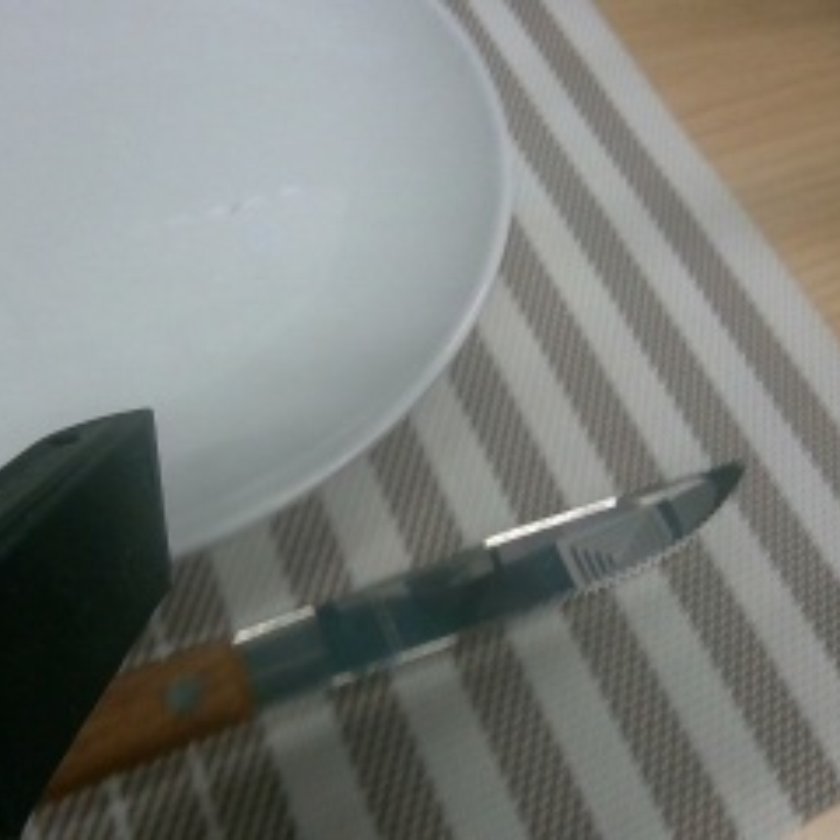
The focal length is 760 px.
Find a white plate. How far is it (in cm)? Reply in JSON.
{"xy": [71, 211], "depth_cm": 17.0}
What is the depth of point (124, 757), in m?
0.12
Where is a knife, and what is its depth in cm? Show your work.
Pixel: (190, 694)
Endpoints: (376, 586), (404, 658)
Span in pixels = √((404 − 376)² + (658 − 586)²) = 77 px
Actual span ≈ 1.3 cm
Depth = focal length × actual span / span in pixels = 760 × 1.3 / 77 = 12.8 cm
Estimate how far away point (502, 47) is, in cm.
21.5
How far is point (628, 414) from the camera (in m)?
0.17
